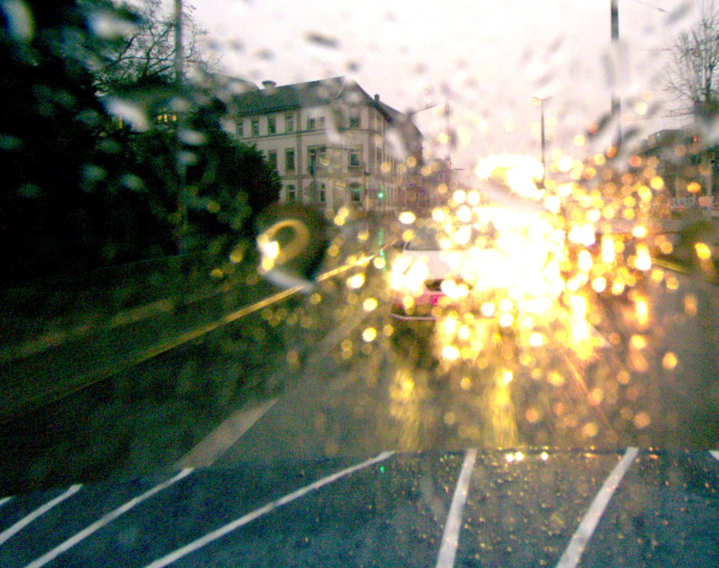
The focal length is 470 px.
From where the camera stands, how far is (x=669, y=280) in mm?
8952

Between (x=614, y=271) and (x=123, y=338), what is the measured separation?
9.45 meters

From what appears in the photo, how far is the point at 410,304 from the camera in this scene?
233 inches

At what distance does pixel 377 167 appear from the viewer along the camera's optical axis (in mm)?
49047

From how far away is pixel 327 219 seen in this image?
162 feet

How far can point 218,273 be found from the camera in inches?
368

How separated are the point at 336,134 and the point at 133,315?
42.4 m

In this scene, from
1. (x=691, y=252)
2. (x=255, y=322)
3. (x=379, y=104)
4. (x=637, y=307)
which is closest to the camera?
(x=637, y=307)

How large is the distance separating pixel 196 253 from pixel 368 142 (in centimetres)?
3966

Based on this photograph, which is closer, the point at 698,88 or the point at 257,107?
the point at 698,88

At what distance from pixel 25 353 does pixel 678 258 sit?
12.9 metres

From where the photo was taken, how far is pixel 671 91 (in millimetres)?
10731

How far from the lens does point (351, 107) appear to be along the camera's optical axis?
46702 millimetres

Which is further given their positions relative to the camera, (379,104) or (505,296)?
(379,104)

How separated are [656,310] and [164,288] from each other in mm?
7376

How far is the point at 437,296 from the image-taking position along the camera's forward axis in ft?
19.2

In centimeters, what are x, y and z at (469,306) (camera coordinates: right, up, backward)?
(142, -30, -599)

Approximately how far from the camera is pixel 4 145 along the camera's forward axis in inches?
290

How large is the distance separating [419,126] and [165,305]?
74.3m

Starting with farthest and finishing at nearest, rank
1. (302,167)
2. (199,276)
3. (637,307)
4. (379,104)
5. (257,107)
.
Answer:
(257,107)
(302,167)
(379,104)
(199,276)
(637,307)

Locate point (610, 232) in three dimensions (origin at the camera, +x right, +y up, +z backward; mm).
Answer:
(5966, 1147, -10257)

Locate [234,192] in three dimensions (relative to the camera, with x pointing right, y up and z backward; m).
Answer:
(-2.76, 2.18, -11.82)

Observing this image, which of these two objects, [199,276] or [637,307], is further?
[199,276]
